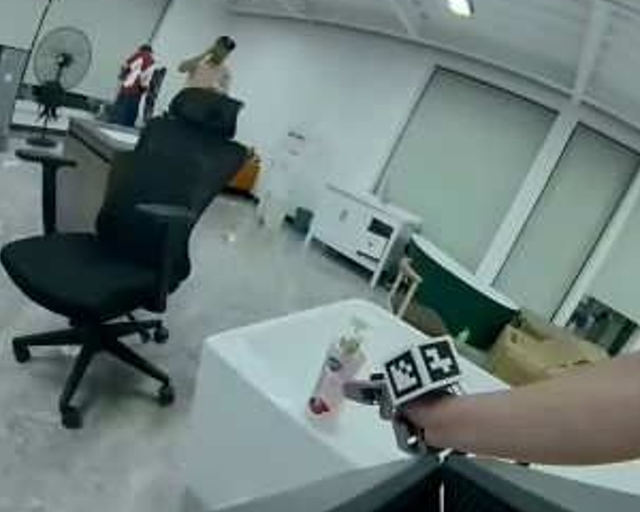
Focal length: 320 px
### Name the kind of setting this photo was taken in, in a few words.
A bright indoor office or workspace

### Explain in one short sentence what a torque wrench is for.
It tightens a bolt or nut to a set amount of turning force.

### How far is point 493,265 from me, looking through this camera? (Unit: m) No need to be exact. Answer in JSON.
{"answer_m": 3.1}

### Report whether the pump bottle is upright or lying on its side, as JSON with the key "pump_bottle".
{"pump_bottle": "upright"}

### Which has the lower depth value, point 427,225 or the bottle located at 329,374? Answer in JSON.
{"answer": "bottle located at 329,374"}

### Work out how far point 562,60 is from the bottle located at 329,374. (Unit: m) No need to be exact. Answer in JSON.
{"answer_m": 3.6}

### Which is closer to the camera if you compare point 150,357 and point 350,24? Answer in JSON.
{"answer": "point 150,357"}

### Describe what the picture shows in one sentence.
An arm with a marker-covered gripper reaches toward a pink pump bottle on a white surface, with a black office chair, a white cabinet and two people in the room beyond.

